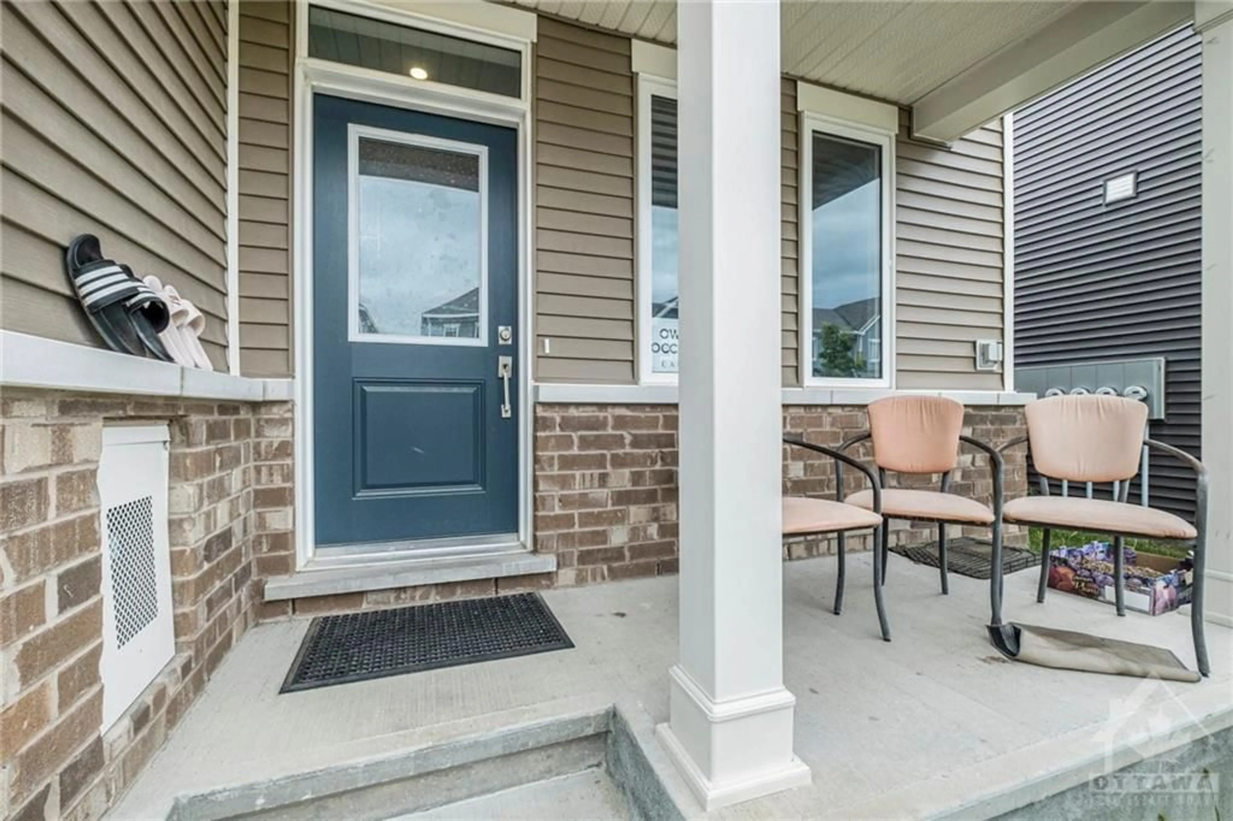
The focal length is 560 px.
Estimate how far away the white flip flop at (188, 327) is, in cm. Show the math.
Opposite edges: (172, 286), (190, 367)
Real size ~ 24.7 cm
Size in the image = sqrt((190 - 172)**2 + (367 - 286)**2) = 83 px
Depth = focal length * real size / size in the image = 560 * 24.7 / 83 = 166.7 cm
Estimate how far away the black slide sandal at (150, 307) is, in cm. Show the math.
Opposite edges: (123, 264), (172, 362)
Real size ~ 26.6 cm
Size in the image = sqrt((172 - 123)**2 + (362 - 264)**2) = 110 px
Depth = focal length * real size / size in the image = 560 * 26.6 / 110 = 135.4 cm
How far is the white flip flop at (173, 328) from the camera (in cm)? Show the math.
Opposite edges: (156, 277), (185, 367)
Real size ~ 26.4 cm
Size in the image = sqrt((185 - 156)**2 + (367 - 277)**2) = 95 px
Depth = focal length * real size / size in the image = 560 * 26.4 / 95 = 155.6 cm
